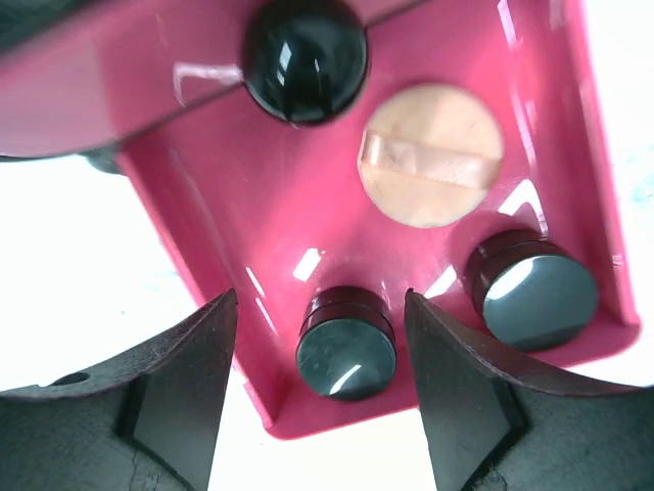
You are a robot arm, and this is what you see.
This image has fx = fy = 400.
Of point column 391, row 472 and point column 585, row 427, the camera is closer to point column 585, row 427.
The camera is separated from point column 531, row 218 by 0.182 m.
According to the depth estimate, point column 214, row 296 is 0.181 m from the camera.
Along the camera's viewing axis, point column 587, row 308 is 0.161 m out.
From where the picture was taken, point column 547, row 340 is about 0.167 m away.
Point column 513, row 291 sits 0.162 m from the camera.
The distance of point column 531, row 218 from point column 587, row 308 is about 0.045 m.
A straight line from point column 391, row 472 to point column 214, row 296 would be 0.178 m long.
